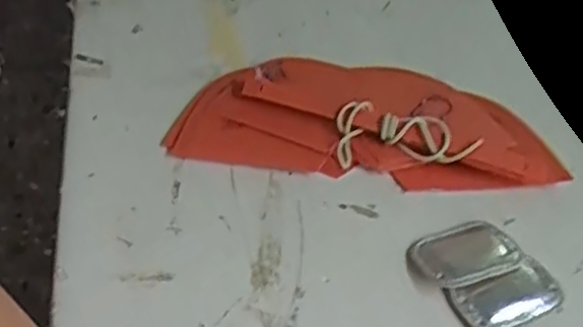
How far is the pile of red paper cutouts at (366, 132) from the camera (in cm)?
38.6
